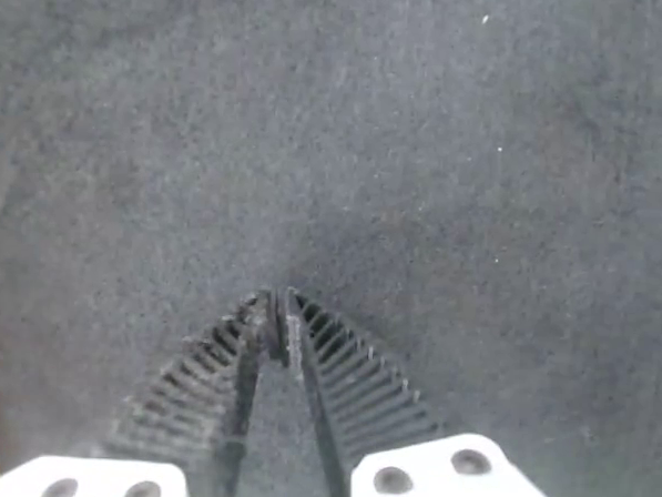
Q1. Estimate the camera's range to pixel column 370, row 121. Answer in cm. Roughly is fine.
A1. ~13 cm.

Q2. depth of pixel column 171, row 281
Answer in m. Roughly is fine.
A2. ~0.13 m.

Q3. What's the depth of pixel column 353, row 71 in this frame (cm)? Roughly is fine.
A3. ~12 cm.

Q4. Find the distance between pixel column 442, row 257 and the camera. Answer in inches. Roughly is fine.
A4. ~5 in.

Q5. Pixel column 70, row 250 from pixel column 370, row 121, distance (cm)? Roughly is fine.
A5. ~8 cm.

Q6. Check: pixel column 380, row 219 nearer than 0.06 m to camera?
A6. No.

